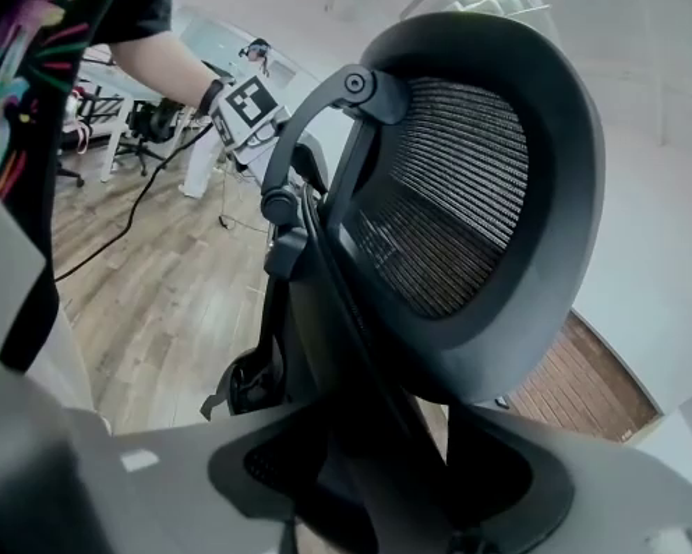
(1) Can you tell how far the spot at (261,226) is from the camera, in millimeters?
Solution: It's 2378 millimeters away.
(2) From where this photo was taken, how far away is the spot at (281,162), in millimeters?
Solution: I'd say 241 millimeters.
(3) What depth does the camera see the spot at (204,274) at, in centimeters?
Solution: The spot at (204,274) sits about 135.1 centimeters away.
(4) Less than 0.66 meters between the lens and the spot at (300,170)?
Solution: Yep.
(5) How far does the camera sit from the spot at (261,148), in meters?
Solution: I'd say 0.282 meters.
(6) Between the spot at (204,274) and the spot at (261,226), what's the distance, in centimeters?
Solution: ~115.8 centimeters
